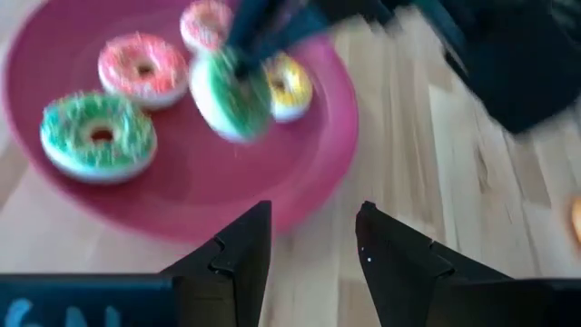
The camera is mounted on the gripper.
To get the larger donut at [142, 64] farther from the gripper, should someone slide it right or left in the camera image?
left
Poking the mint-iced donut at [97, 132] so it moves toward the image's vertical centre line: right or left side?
left
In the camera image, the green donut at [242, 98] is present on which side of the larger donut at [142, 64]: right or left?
right
